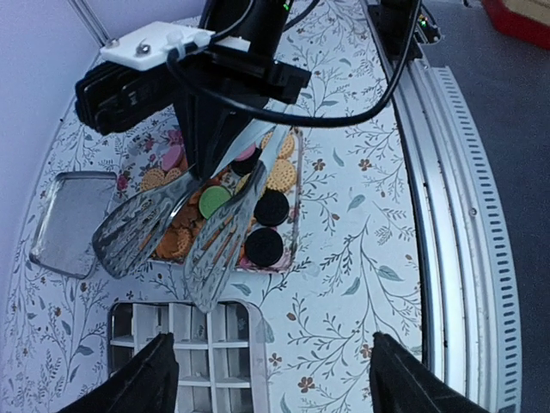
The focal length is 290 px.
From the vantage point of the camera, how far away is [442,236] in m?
0.323

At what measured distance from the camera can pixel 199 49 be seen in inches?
4.78

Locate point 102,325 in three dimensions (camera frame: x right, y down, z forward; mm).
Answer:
(-245, 178, 349)

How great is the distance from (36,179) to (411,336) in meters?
0.749

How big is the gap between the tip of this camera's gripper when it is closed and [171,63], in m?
0.118

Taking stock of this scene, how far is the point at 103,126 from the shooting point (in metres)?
0.102

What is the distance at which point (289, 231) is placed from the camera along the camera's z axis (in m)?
0.360

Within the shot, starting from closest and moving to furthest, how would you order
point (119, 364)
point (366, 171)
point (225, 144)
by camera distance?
point (225, 144)
point (119, 364)
point (366, 171)

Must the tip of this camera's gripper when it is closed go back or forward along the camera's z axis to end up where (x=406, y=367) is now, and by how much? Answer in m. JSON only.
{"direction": "back", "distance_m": 0.026}

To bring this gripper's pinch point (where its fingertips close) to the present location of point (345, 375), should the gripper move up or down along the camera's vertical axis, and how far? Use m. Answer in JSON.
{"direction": "down", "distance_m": 0.141}

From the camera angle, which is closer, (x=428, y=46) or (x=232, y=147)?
(x=232, y=147)

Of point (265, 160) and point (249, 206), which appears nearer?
point (249, 206)

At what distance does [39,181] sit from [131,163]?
0.884ft

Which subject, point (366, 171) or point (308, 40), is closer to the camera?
point (366, 171)

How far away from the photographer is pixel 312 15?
0.549 metres

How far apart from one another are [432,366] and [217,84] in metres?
0.349

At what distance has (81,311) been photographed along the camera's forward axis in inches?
14.27

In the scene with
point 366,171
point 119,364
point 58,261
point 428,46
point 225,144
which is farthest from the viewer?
point 428,46

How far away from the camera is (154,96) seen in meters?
0.115

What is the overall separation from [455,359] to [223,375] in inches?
10.31

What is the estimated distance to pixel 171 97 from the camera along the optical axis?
0.124 meters

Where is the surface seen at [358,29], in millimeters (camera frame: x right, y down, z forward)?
(175, -350, 507)

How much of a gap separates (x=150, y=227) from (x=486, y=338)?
37.5 cm

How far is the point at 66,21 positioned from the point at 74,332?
764mm

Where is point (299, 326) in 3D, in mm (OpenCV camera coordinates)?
(31, 141, 313)

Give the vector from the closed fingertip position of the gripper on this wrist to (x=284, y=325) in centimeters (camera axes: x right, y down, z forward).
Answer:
(1.3, 9.0, 22.3)

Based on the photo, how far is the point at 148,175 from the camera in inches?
16.53
